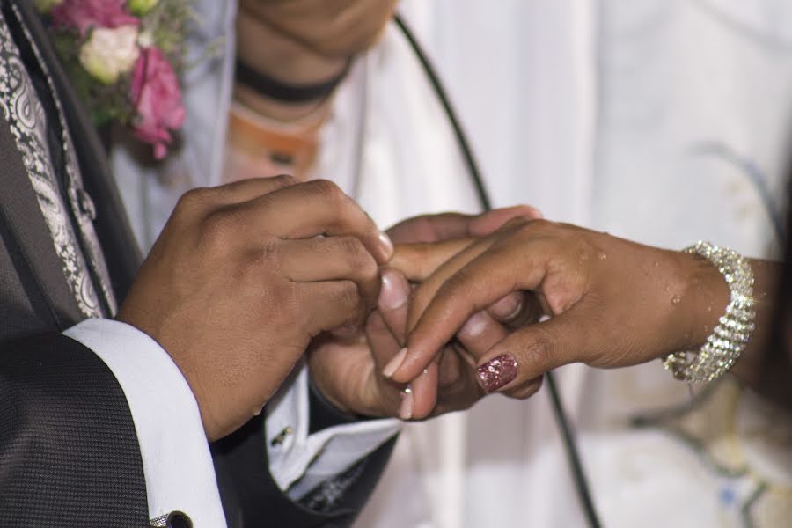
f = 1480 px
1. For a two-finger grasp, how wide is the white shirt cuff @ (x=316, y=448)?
6.6 centimeters
